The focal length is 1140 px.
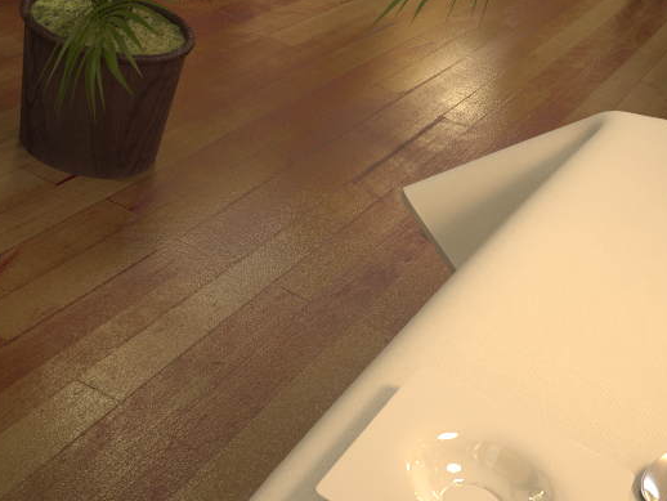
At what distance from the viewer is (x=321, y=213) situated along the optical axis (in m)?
2.53

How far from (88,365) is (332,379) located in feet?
1.39

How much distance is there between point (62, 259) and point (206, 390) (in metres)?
0.42

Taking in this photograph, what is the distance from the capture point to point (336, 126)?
2.93 m

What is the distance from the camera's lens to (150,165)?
2501 mm

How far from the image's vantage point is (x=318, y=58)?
3292mm

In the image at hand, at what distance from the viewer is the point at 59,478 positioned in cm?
168

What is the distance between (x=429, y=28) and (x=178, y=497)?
2.40 m

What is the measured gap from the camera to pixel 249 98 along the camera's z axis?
116 inches

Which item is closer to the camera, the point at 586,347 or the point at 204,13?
the point at 586,347

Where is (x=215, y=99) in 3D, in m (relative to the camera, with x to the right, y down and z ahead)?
(-0.29, -0.38, 2.88)

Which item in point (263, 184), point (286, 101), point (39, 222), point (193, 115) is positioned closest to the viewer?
point (39, 222)

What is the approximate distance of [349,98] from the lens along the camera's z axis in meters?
3.11

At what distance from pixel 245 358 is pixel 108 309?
0.26m

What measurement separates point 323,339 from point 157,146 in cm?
64

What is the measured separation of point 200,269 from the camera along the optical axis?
7.30 feet

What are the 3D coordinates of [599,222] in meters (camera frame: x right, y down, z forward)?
(0.26, -0.03, 1.09)

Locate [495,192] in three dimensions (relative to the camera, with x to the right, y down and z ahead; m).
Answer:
(0.19, -0.07, 1.36)

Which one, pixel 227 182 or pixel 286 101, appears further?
pixel 286 101

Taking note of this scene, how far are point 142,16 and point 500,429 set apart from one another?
1908 millimetres

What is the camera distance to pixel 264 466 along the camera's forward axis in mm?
1804

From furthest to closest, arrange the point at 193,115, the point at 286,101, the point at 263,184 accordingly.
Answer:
the point at 286,101 > the point at 193,115 > the point at 263,184
